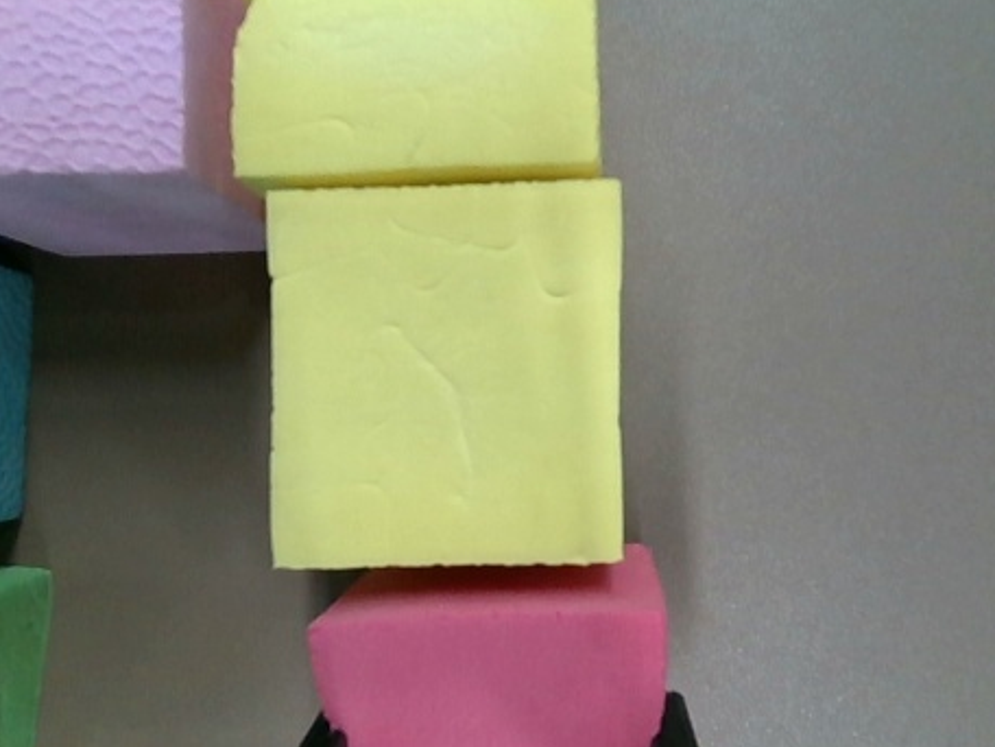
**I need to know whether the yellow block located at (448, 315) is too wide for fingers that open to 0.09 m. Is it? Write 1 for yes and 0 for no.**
0

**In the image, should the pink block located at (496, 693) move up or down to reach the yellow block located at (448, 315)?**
up

